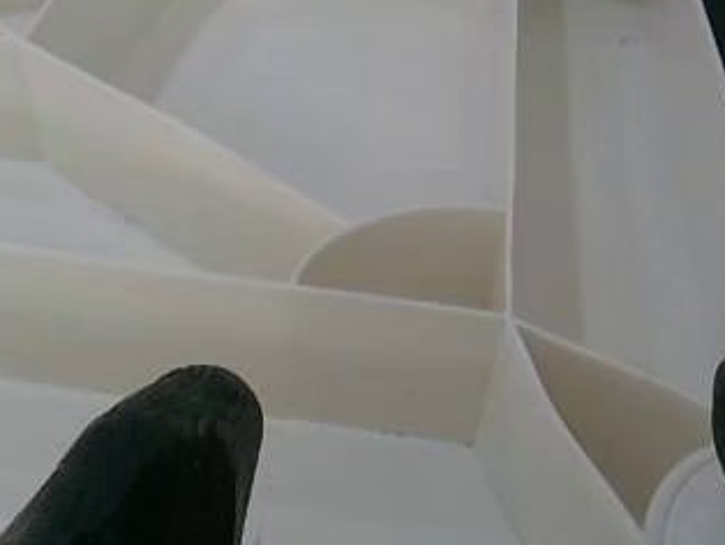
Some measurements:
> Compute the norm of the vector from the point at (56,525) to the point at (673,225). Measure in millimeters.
Just about 168 mm.
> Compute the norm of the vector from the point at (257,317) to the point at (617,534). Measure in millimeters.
Just about 65 mm.
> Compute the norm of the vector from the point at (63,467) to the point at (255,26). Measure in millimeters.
Just about 204 mm.
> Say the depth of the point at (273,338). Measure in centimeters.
Close to 14.7 cm.
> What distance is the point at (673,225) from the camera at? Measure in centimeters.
I'd say 20.6 cm.
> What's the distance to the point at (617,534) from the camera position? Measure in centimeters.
It's about 10.4 cm away.
